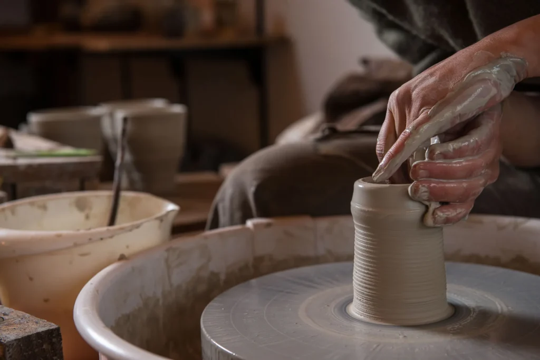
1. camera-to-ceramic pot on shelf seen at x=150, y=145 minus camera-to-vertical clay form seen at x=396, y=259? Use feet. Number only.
2.5
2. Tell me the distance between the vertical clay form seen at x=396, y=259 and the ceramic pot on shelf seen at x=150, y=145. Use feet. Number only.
2.8
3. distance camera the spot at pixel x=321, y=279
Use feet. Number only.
3.9
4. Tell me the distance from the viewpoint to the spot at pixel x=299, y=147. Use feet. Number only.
4.5
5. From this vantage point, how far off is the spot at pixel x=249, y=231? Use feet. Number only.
4.2
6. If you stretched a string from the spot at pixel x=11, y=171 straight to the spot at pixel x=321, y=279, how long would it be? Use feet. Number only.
1.7
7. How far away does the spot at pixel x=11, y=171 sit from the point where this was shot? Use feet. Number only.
4.8
